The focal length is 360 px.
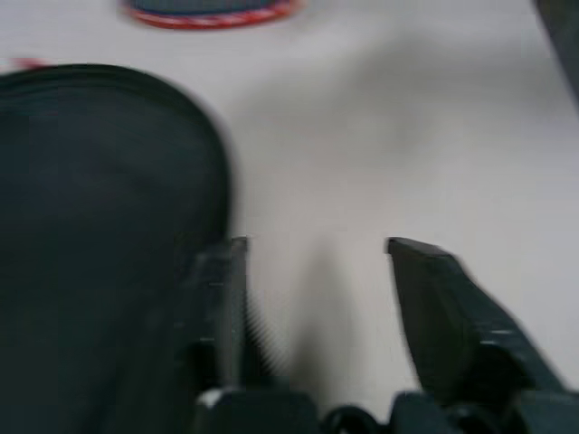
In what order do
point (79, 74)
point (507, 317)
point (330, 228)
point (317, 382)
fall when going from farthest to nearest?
point (79, 74), point (330, 228), point (317, 382), point (507, 317)

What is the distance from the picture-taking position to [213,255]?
3.28 inches

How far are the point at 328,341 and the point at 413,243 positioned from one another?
0.048m

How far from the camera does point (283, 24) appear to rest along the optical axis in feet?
0.936

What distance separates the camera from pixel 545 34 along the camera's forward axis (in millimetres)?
275

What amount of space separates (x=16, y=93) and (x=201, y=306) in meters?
0.222

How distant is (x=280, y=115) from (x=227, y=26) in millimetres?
129

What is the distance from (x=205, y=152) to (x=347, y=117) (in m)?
0.086

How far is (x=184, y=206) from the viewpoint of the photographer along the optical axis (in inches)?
6.09

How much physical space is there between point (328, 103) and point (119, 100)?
122 mm

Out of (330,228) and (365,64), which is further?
(365,64)

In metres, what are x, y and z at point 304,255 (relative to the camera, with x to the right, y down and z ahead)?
(0.006, 0.015, 0.149)

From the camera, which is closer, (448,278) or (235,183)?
(448,278)

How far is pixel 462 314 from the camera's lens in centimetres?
6.6

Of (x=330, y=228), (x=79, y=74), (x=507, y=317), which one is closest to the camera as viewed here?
(x=507, y=317)

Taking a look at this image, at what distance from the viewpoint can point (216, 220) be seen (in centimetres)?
15.1

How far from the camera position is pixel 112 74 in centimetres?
22.1

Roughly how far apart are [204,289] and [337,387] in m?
0.073

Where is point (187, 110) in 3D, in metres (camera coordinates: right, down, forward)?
(-0.056, -0.060, 0.198)

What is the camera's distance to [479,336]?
62 millimetres

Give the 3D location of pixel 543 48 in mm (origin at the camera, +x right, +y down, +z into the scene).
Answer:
(188, -126, 262)

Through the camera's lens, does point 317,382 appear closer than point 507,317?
No

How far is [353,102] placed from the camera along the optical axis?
0.712 ft
